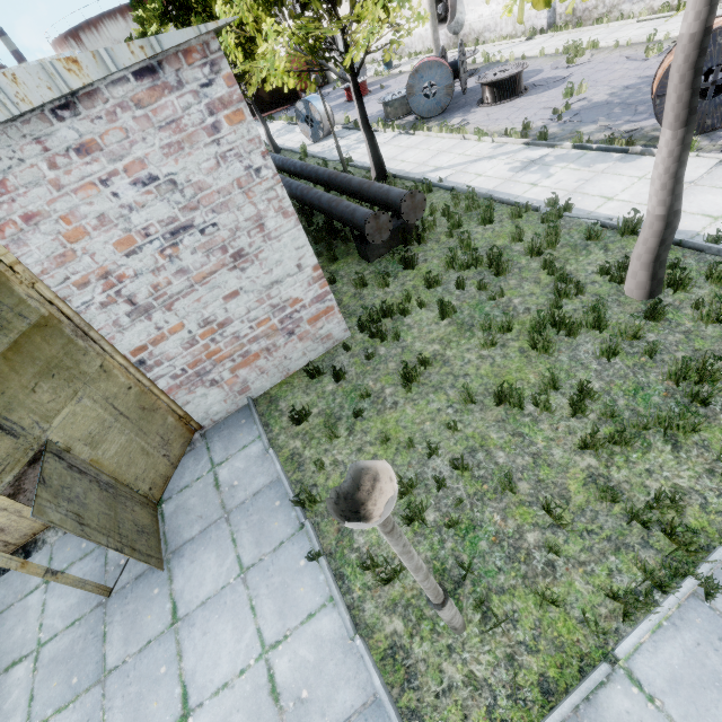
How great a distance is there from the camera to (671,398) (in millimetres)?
4695

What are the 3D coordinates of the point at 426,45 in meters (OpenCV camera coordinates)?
(5.15, -24.62, 28.19)

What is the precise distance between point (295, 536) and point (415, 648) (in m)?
2.02

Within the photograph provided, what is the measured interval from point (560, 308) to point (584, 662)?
4.47 meters

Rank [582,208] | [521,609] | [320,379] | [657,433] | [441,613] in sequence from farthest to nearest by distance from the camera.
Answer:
[582,208] → [320,379] → [657,433] → [521,609] → [441,613]

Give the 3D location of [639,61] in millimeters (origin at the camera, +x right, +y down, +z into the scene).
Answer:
(10207, -10993, 13250)

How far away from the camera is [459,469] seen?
490 centimetres

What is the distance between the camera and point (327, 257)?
32.6ft

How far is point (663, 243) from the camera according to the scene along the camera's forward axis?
5316mm

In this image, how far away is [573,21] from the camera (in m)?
19.3

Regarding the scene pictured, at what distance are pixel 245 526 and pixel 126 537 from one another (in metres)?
1.51

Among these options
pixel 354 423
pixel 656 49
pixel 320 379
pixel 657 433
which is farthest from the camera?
pixel 656 49

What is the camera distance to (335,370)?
6.59 m

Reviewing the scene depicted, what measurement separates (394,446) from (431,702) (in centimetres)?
284

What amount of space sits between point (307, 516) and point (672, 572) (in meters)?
4.16

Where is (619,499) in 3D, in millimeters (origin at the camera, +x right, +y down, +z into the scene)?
(2866, 1530, 3996)

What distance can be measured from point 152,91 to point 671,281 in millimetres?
7848

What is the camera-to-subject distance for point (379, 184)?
372 inches

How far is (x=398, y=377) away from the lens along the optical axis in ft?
21.0

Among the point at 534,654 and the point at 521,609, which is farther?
the point at 521,609

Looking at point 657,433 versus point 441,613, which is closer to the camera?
point 441,613

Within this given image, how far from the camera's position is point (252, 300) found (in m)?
6.17

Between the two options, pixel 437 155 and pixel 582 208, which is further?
pixel 437 155
